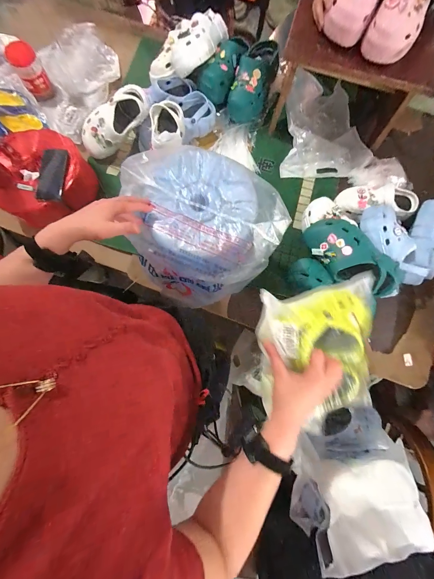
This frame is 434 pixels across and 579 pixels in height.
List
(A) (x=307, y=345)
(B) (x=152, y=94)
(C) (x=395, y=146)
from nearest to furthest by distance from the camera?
1. (A) (x=307, y=345)
2. (B) (x=152, y=94)
3. (C) (x=395, y=146)

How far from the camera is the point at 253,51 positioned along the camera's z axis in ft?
2.78

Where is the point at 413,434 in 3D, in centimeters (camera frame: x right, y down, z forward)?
(75.8, 56.0, 94.9)

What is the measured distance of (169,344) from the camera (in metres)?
0.43

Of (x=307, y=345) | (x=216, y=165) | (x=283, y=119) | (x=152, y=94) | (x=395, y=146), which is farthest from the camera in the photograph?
(x=395, y=146)

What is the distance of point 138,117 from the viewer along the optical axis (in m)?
0.76

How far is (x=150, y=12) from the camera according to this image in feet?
3.46

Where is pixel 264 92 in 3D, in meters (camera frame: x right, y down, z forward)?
(0.160, -0.672, 0.836)

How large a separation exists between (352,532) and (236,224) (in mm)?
835

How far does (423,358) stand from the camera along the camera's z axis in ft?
2.49

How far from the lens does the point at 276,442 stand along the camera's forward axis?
35.4 centimetres

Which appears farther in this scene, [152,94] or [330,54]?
[152,94]

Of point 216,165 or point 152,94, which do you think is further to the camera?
point 152,94

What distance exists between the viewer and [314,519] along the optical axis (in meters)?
0.75

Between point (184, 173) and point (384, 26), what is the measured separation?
1.951ft

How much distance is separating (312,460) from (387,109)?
3.546 ft

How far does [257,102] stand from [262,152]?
0.15 metres

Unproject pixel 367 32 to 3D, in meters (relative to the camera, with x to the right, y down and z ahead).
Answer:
(0.370, -0.630, 0.602)

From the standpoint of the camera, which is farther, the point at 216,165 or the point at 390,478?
the point at 390,478

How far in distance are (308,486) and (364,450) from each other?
222mm

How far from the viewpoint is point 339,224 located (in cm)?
65.1

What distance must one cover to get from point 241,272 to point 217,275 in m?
0.07

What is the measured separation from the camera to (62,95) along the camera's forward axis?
0.90m
